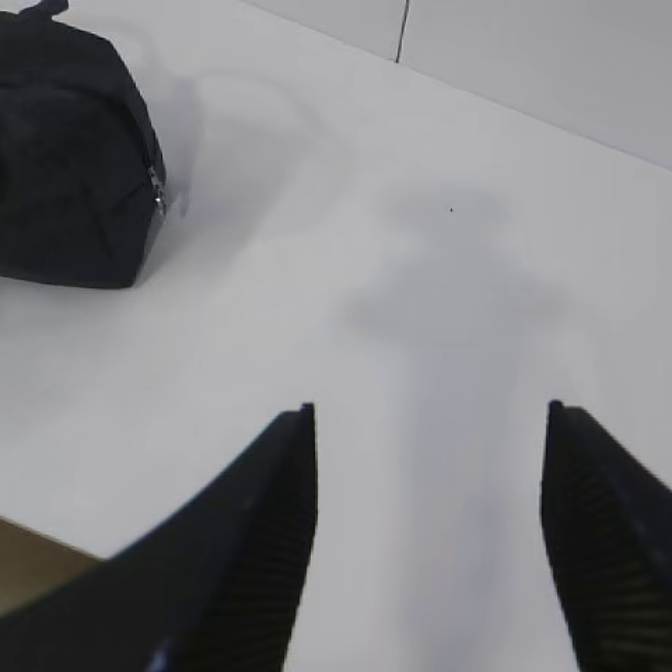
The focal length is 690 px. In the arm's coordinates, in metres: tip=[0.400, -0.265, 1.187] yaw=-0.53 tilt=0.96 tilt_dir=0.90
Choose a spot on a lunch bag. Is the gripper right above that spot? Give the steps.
Lunch bag: pixel (62, 156)
Where the gripper would land: (300, 641)
Gap right in the picture ≈ -0.188 m
Gap up in the picture ≈ 0.290 m
Picture right, in the arm's axes = (cos(yaw), sin(yaw)) = (cos(-0.53), sin(-0.53)) = (0.863, -0.506)
Picture up, in the arm's axes = (-sin(yaw), cos(yaw)) = (0.506, 0.863)
Move = gap right · picture right + gap up · picture up = -0.188 · (0.863, -0.506) + 0.290 · (0.506, 0.863) = (-0.016, 0.345) m
New position = tip + move = (0.400, -0.265) + (-0.016, 0.345) = (0.384, 0.080) m
Distance to move = √((-0.016)² + 0.345²) = 0.345 m
Lined up (within 0.02 m)? 0.345 ≥ 0.02, so no
